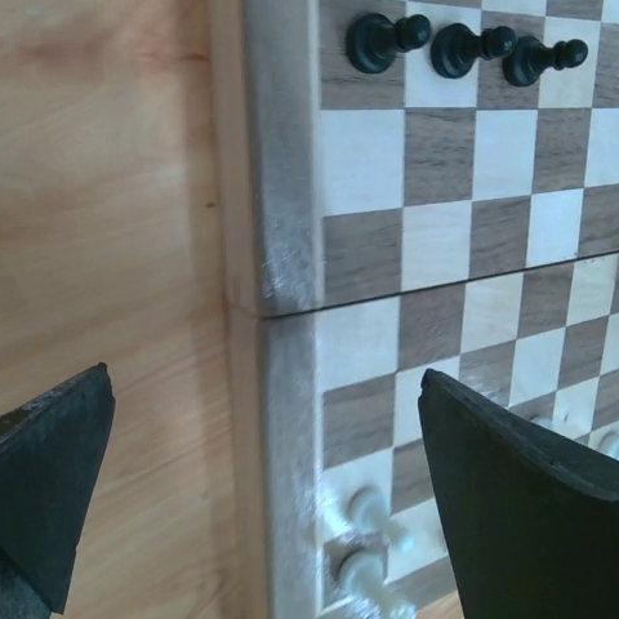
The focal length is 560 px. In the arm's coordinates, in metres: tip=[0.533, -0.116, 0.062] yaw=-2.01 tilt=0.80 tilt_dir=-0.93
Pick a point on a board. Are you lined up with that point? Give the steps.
Board: at (489, 194)
Spot straight below the gripper: (209, 343)
Offset right in the image ≈ 0.096 m
Offset up in the image ≈ 0.050 m
Image right, in the arm's axes = (cos(yaw), sin(yaw)) = (cos(-2.01), sin(-2.01)) = (-0.425, -0.905)
Image up, in the arm's axes = (-sin(yaw), cos(yaw)) = (0.905, -0.425)
Move = offset right × image right + offset up × image up = 0.096 × (-0.425, -0.905) + 0.050 × (0.905, -0.425) = (0.004, -0.108) m
Goal = tip + move = (0.533, -0.116) + (0.004, -0.108) = (0.537, -0.224) m
Length of the move = √(0.004² + (-0.108)²) = 0.108 m
Lined up (within 0.02 m)? 0.108 ≥ 0.02, so no
